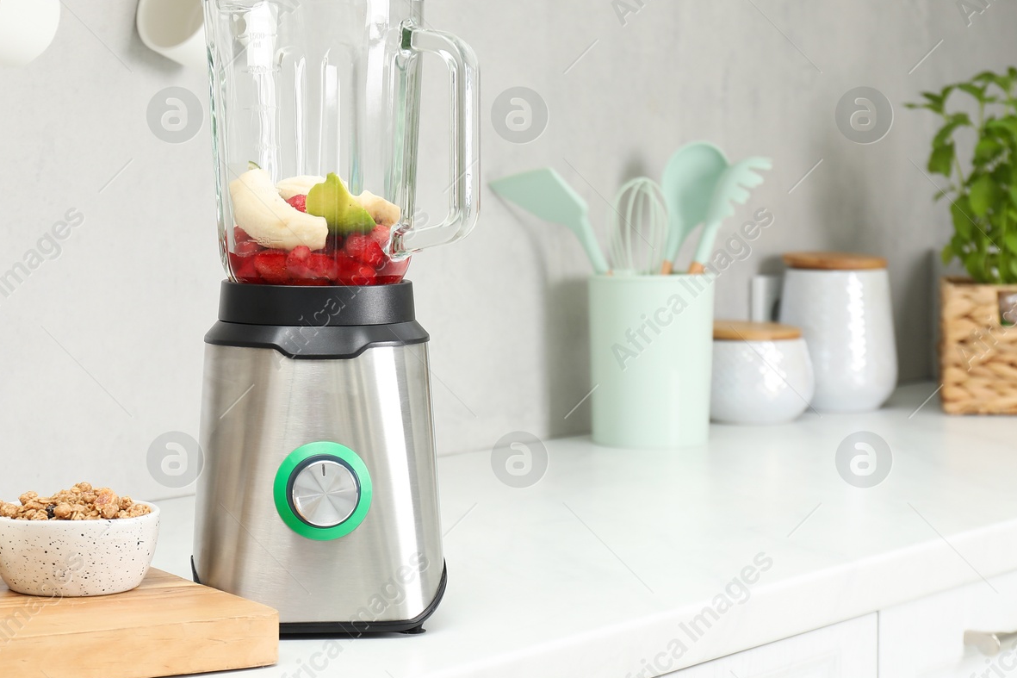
**Question:** More than 60 cm between the camera and the blender?
(A) No (B) Yes
**Answer:** B

**Question:** More than 200 cm between the camera and the white ceramic bowl at (72, 554)?
(A) No (B) Yes
**Answer:** A

**Question:** More than 100 cm between the camera and the mint green utensil holder?
(A) Yes (B) No
**Answer:** A

**Question:** More than 90 cm between the camera and pixel (307, 209)?
(A) No (B) Yes
**Answer:** B

